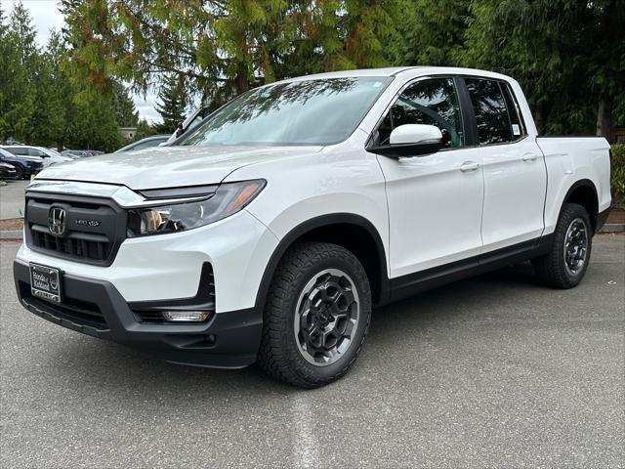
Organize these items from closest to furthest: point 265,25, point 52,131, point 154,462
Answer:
point 154,462 < point 265,25 < point 52,131

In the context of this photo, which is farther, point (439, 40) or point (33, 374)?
point (439, 40)

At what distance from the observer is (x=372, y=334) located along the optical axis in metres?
4.38

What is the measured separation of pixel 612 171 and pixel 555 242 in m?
6.28

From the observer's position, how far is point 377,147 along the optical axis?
3615 millimetres

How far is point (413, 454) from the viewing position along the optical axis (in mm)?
2699

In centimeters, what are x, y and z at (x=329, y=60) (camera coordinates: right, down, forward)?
(26, -269, 937)

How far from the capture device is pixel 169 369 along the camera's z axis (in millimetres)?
3723

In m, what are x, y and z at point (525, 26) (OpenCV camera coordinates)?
(3.69, -3.59, 10.52)

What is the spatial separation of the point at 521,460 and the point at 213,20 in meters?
7.75

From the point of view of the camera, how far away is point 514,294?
17.8 ft

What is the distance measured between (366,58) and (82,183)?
720cm

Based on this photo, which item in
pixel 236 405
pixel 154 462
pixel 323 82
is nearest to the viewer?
pixel 154 462

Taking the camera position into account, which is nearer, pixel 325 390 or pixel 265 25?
pixel 325 390

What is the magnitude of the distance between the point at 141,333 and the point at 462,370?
1913 millimetres

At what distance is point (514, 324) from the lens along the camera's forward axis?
4.54 m

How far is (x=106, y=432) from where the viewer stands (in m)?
2.93

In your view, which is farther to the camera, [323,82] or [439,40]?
[439,40]

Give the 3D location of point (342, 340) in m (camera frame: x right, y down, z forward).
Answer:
(0.17, 0.61, 3.52)

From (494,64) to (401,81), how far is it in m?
12.2

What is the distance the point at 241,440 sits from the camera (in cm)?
285

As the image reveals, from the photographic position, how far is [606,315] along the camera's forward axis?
15.7 feet

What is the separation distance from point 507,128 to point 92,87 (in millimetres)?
7304
